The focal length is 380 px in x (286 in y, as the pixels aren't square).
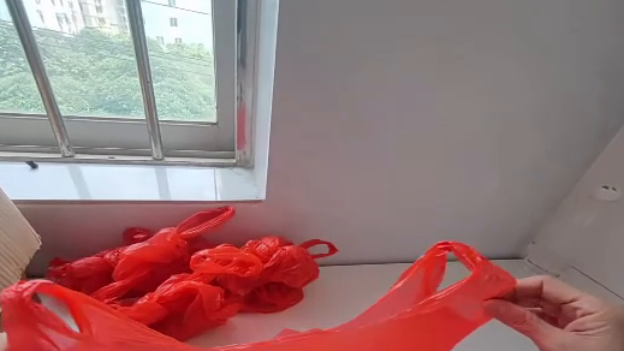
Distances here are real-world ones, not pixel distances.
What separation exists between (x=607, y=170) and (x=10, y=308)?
0.727 meters

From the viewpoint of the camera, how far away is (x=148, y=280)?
1.471ft

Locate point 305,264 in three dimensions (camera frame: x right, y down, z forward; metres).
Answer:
(-0.009, 0.153, 0.478)

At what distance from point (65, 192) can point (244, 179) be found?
1.008 feet

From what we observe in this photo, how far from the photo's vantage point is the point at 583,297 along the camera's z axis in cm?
22.3

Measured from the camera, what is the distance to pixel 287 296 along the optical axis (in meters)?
0.488

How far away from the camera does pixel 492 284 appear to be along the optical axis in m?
0.224

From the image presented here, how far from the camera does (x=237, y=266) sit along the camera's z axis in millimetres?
444

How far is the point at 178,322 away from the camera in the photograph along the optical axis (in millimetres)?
395

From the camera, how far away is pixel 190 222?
50.7 cm

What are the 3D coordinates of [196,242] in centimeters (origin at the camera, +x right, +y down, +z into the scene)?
(-15.9, 12.1, 50.8)

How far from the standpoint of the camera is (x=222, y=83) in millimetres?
651

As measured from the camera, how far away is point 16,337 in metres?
0.165

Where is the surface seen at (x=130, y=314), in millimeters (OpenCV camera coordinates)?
(-197, 196, 371)
